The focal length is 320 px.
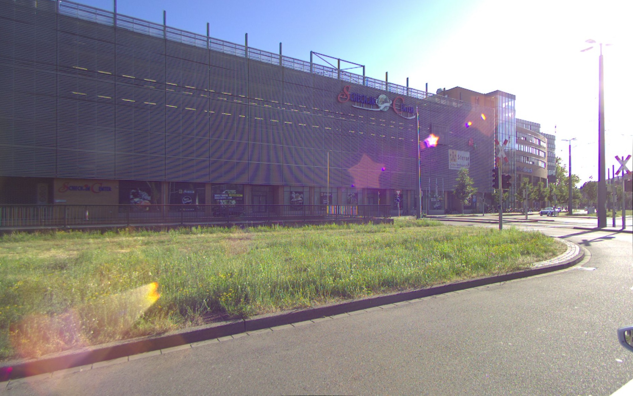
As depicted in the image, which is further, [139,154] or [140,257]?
[139,154]

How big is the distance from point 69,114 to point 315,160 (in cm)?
3165

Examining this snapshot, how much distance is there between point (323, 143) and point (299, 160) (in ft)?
17.3

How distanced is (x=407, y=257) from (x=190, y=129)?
40983 mm

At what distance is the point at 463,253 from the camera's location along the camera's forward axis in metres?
7.93

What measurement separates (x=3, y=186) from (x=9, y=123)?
44.3ft

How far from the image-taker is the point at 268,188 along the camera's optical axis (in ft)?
166

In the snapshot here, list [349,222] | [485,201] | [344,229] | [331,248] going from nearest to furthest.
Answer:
[331,248] < [344,229] < [349,222] < [485,201]

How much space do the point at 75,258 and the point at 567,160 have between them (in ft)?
219

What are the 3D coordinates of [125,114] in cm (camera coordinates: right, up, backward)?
(-2305, 978, -3860)

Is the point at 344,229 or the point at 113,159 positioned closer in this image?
the point at 344,229

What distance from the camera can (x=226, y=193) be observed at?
148ft

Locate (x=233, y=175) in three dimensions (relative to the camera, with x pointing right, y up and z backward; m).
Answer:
(-11.89, 3.30, -45.09)

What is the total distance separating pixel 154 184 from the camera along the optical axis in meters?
40.9

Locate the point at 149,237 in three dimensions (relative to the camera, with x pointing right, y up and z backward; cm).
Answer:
(-702, -149, -1344)

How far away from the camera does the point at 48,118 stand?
3494 cm

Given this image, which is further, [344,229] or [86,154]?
[86,154]

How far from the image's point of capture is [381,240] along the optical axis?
12.2 m

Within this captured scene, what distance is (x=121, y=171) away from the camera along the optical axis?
38.6 meters

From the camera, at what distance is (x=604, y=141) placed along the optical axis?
20956 mm

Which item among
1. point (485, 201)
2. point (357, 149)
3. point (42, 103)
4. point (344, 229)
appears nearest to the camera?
point (344, 229)

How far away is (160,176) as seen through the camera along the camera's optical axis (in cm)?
4049

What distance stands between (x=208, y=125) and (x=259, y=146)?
24.3 ft
